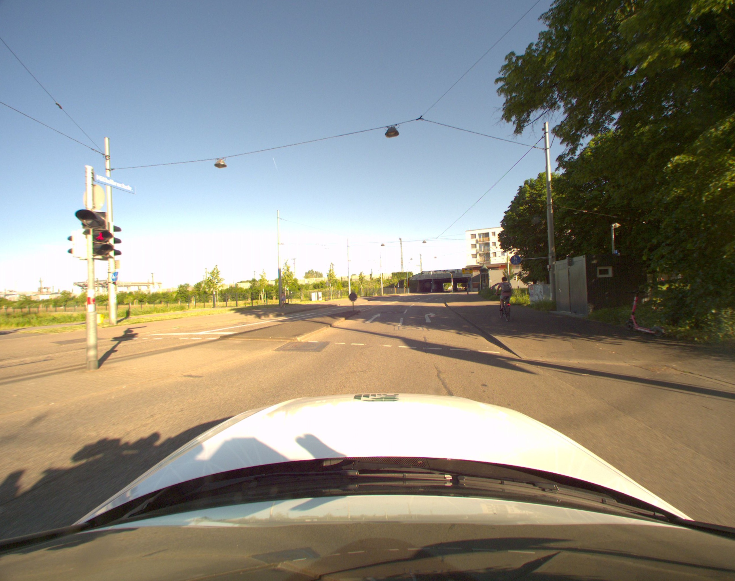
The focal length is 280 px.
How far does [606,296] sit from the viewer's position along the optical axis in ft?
37.9

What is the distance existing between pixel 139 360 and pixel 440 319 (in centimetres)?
1195

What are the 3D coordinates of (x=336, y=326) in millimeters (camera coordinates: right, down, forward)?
(-1584, 1648, 12131)

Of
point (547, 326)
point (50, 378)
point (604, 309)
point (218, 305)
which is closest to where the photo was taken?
point (50, 378)

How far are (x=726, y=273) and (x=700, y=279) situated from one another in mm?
567

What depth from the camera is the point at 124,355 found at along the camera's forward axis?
701 centimetres

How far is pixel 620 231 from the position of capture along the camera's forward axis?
22.2 meters

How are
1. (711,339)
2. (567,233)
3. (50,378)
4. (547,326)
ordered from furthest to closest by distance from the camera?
(567,233)
(547,326)
(711,339)
(50,378)

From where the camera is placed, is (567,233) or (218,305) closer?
(567,233)

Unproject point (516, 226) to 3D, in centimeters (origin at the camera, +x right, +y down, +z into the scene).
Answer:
(1635, -695, 3126)

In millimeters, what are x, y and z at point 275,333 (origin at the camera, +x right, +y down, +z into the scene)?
(-3537, 1591, 10032)

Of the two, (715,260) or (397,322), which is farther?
(397,322)

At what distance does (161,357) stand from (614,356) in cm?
1037

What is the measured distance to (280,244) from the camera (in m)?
29.9

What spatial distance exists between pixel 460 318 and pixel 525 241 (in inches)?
886

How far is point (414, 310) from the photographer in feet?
67.4

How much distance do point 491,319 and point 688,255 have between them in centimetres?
635

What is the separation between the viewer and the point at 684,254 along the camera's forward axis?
729 centimetres

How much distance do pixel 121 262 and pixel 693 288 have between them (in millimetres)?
24075

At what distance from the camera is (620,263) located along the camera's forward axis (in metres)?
11.5

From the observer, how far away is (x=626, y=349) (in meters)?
6.32

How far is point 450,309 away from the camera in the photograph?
2083 centimetres

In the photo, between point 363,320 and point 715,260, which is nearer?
point 715,260
